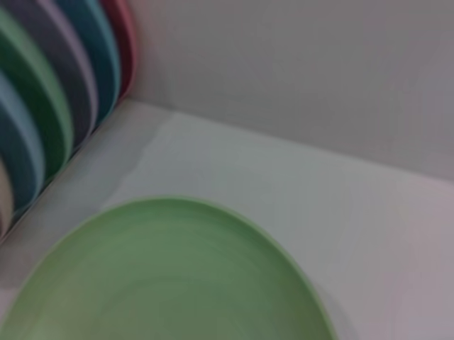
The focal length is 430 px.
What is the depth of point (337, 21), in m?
0.300
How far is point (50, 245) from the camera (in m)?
0.370
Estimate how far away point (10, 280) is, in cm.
35.2
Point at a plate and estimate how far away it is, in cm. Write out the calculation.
Position in the image: (24, 64)
Edge pixels: (18, 93), (56, 77)
Apparent span = sqrt((56 - 18)^2 + (93 - 77)^2) = 41 px
Physical span ≈ 2.7 cm
Distance = focal length * physical span / apparent span = 430 * 2.7 / 41 = 28.3 cm
